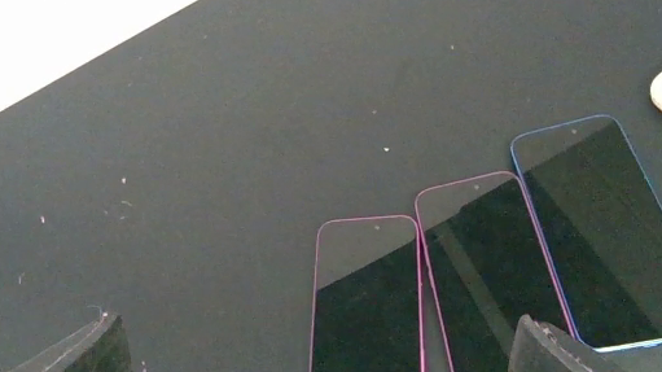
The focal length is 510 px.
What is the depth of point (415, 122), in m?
0.393
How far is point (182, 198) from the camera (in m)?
0.426
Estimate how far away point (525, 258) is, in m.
0.313
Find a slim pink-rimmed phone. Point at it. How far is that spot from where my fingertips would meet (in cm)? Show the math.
Where the fingertips would meet: pixel (319, 349), depth: about 9.6 cm
Slim pink-rimmed phone: pixel (489, 270), depth: about 31.7 cm
Forward = object depth - fingertip depth = 31.7 - 9.6 = 22.1 cm
Right of the fingertips: about 10.7 cm
Down from the fingertips: about 2.7 cm
Straight-line distance = sqrt(forward^2 + right^2 + down^2) = sqrt(22.1^2 + 10.7^2 + 2.7^2) = 24.7 cm
